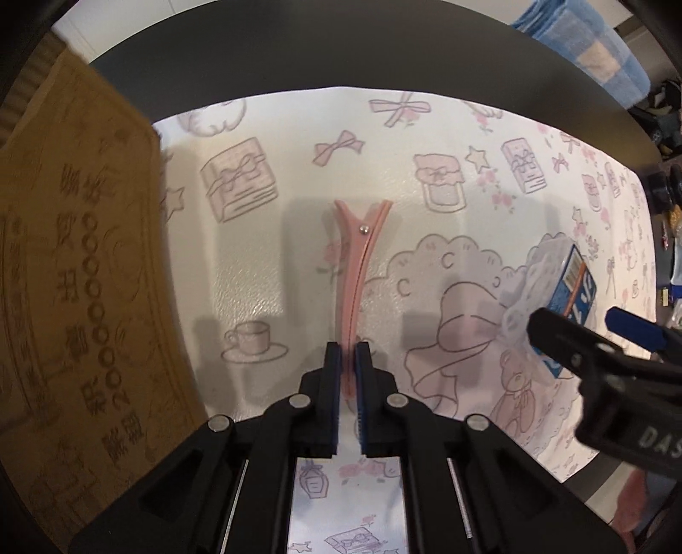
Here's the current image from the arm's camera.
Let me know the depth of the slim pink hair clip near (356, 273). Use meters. Approx. 0.115 m.
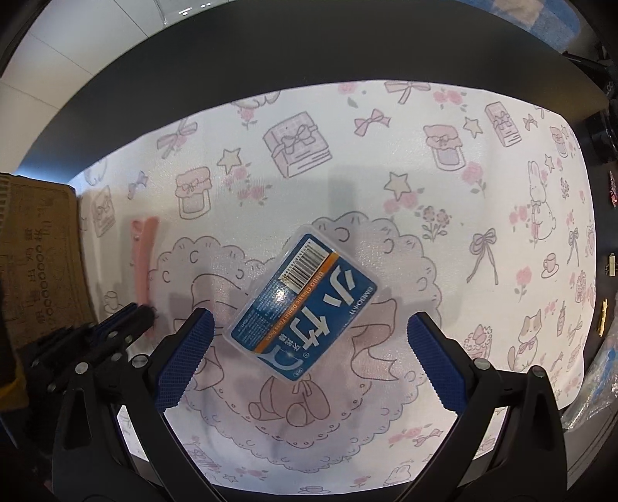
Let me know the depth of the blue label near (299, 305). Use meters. Approx. 0.147 m.
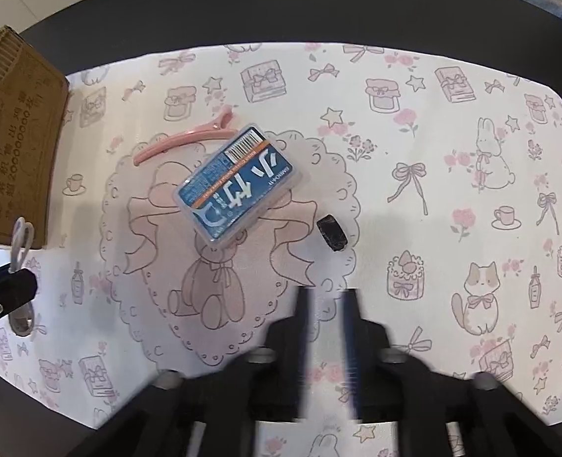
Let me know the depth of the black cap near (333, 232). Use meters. Approx. 0.215 m.
